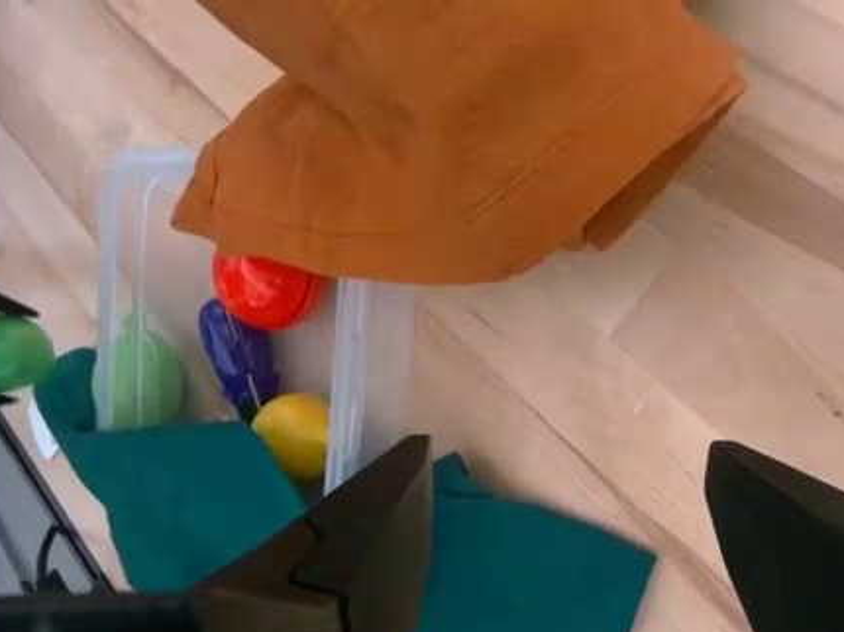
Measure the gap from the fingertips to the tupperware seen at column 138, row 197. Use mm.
The tupperware seen at column 138, row 197 is 308 mm away.
